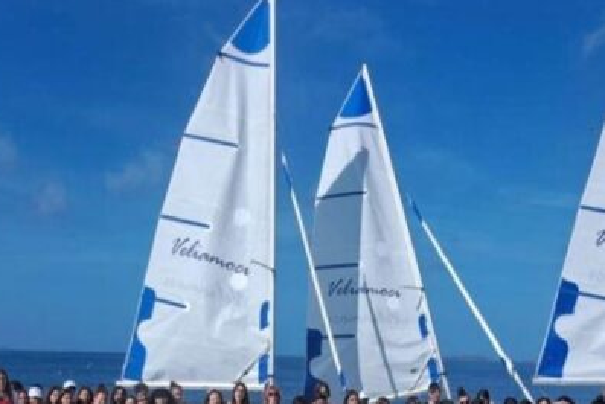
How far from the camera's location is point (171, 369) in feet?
44.4

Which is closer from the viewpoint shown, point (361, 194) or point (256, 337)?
point (256, 337)

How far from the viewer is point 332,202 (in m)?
15.7

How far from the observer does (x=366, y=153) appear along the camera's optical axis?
15.9 m

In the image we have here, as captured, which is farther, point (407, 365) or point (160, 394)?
point (407, 365)

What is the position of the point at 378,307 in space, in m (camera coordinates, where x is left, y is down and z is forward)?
(-1.16, 1.61, 15.34)

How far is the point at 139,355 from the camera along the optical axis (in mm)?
13720

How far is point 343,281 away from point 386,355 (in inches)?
51.4

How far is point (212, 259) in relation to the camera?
44.4 ft

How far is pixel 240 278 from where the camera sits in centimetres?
1349

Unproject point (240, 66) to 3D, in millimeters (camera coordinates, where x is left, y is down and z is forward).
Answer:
(877, -1900, 13914)

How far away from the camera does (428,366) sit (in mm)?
15364

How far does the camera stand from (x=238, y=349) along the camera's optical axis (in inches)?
525

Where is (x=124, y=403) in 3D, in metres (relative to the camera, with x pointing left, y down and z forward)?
(2.00, 2.25, 11.12)

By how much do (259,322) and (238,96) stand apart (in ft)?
10.3

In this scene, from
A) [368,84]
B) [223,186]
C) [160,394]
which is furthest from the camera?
[368,84]

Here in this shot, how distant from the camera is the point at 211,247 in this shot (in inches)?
534

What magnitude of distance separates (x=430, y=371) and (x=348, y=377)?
50.0 inches

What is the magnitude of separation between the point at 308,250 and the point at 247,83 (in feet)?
10.1

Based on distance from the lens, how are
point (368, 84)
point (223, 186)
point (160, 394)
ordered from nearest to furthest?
1. point (160, 394)
2. point (223, 186)
3. point (368, 84)

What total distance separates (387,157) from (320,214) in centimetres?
143

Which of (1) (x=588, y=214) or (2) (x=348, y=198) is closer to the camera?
(1) (x=588, y=214)

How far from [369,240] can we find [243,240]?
270 cm
